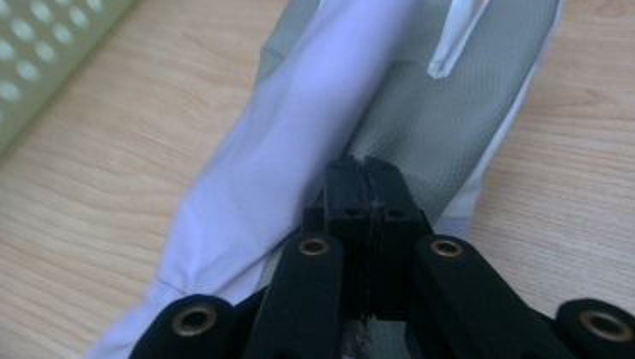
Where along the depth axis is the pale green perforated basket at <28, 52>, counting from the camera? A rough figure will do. 8 in
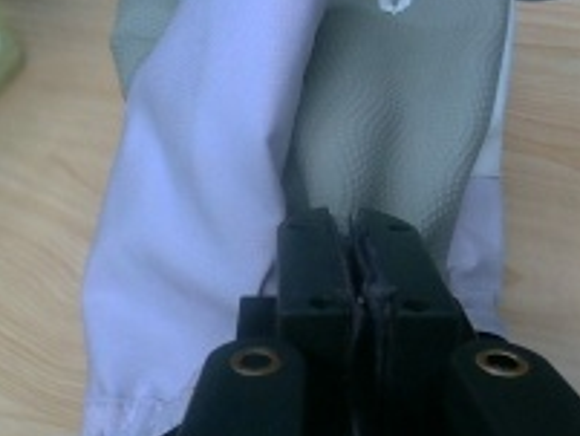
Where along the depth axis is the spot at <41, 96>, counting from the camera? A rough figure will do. 11 in
